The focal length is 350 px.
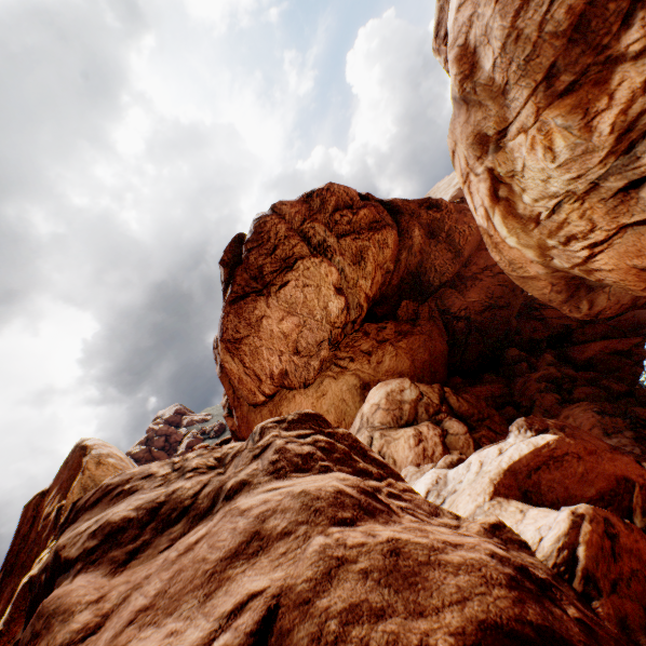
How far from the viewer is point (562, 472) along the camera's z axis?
1108cm

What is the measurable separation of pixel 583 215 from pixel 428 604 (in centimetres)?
1454

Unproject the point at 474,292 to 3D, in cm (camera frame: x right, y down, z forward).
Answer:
(1602, -320, 3644)

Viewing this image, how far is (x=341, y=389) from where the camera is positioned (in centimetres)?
3177

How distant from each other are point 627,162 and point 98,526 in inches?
800

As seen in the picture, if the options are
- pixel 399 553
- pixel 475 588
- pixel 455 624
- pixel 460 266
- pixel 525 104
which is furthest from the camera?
pixel 460 266

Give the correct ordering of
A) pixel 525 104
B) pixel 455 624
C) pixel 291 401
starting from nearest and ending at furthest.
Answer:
1. pixel 455 624
2. pixel 525 104
3. pixel 291 401

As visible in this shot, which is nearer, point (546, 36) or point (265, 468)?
point (265, 468)

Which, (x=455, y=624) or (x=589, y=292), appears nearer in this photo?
(x=455, y=624)

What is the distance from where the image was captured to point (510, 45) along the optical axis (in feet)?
43.7

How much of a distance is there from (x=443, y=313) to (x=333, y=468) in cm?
3017

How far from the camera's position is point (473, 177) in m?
18.7

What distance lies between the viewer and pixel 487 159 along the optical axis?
16993 mm

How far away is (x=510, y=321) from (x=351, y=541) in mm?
37179

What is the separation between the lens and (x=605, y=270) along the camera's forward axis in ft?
45.0

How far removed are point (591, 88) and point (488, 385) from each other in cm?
2998

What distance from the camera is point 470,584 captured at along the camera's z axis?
5.64 m

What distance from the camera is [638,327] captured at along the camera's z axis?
122 ft

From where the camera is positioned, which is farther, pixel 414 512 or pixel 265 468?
pixel 265 468

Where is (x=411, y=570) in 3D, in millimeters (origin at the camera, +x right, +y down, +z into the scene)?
(1542, 4355, 5949)

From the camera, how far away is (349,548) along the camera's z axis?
6560 millimetres

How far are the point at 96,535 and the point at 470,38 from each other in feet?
76.2

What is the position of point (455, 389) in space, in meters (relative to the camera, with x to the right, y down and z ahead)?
(14.50, 7.34, 37.61)
